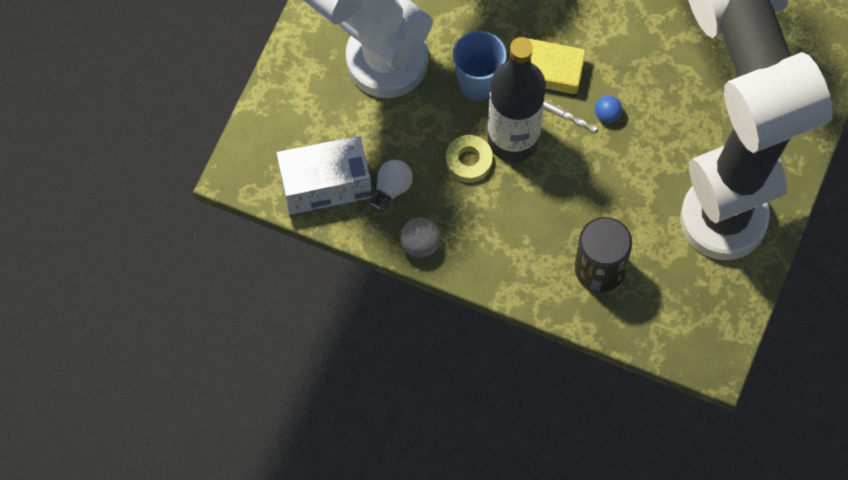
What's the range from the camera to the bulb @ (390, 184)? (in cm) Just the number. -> 328
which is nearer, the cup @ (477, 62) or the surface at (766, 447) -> cup @ (477, 62)
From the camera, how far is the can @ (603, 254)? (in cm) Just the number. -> 317
